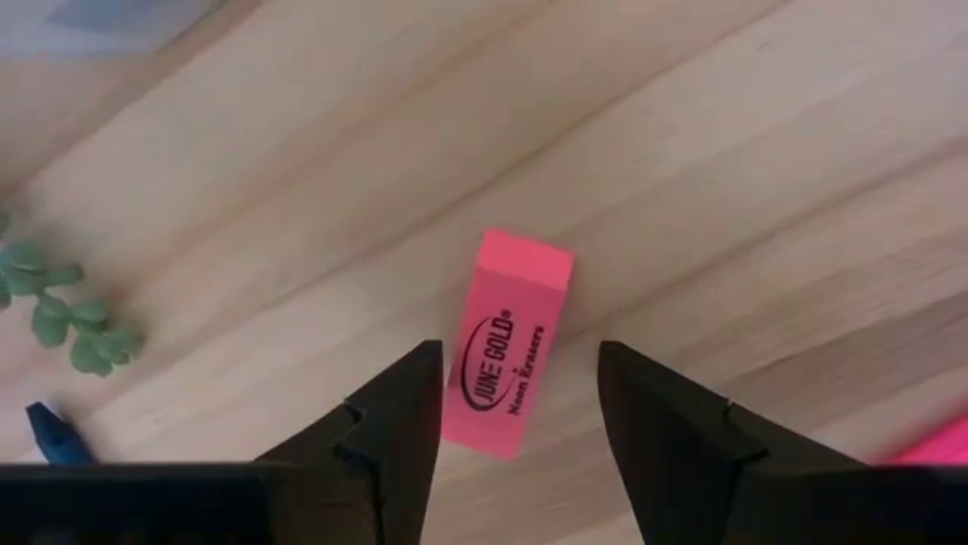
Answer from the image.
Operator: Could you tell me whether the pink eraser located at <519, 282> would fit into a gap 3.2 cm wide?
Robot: yes
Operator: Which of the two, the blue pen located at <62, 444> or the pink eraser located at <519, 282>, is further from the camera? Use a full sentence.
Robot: Looking at the blue pen located at <62, 444> and the pink eraser located at <519, 282>, the one further back is the blue pen.
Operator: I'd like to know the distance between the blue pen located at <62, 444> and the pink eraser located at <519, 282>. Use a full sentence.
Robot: The segment joining the blue pen located at <62, 444> and the pink eraser located at <519, 282> has a length of 14.0 cm.
